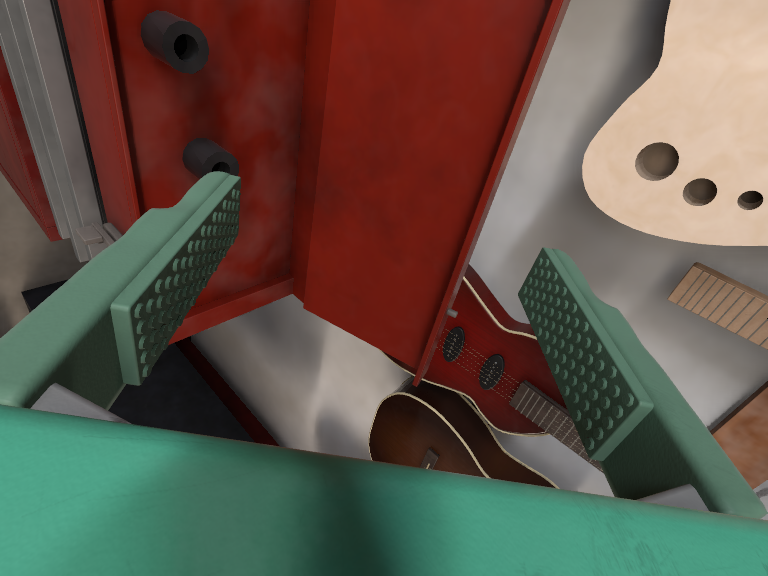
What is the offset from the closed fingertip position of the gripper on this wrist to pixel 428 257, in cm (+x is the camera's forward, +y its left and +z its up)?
(22.8, -3.8, 1.1)

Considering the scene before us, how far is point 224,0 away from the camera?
28.9cm

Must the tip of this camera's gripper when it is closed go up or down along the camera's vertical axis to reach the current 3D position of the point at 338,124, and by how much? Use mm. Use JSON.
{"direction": "up", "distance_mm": 124}

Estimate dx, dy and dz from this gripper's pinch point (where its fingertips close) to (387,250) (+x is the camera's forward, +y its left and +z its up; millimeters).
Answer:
(246, -1, 19)

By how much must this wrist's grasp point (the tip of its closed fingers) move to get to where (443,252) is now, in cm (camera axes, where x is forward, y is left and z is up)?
(21.8, -5.0, 1.5)

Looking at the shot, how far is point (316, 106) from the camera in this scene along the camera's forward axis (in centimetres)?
36.8

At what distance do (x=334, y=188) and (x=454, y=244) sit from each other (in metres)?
0.125

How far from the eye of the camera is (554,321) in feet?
0.422

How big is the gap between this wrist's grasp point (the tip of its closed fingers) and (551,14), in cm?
19.0

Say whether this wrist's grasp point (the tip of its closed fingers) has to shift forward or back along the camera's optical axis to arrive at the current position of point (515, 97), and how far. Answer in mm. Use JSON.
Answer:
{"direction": "forward", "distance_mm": 136}

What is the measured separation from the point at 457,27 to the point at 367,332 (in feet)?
0.966

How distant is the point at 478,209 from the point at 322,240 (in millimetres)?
178

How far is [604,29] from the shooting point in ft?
1.810

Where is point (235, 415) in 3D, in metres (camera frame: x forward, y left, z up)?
(1.870, 0.675, -0.579)

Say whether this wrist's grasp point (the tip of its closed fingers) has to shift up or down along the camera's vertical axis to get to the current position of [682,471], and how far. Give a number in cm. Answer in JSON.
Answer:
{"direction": "down", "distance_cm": 5.2}

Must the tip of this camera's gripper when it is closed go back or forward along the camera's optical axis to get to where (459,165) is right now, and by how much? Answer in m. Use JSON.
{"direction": "forward", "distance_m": 0.176}

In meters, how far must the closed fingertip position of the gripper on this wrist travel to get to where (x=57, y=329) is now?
0.099

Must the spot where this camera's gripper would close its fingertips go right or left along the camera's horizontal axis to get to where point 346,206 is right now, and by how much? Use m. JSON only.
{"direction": "left", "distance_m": 0.038}

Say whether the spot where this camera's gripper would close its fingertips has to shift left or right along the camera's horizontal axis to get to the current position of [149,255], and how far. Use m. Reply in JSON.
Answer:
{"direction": "left", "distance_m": 0.053}

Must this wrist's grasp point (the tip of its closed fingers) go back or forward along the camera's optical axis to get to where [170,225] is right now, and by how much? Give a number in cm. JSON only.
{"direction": "back", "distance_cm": 4.7}
